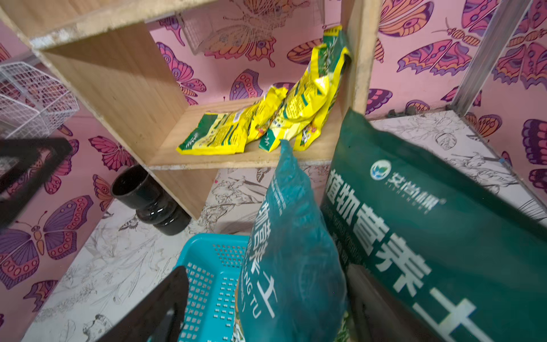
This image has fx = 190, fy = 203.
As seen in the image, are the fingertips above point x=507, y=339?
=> yep
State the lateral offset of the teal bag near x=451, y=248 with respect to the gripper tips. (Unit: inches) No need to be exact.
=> 5 inches right
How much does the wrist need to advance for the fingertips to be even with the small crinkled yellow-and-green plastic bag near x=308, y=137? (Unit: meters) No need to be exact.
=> roughly 0.23 meters
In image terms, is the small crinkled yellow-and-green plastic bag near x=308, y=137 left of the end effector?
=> nope
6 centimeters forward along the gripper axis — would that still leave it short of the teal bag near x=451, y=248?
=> nope
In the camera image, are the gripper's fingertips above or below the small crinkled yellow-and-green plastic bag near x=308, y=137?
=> below
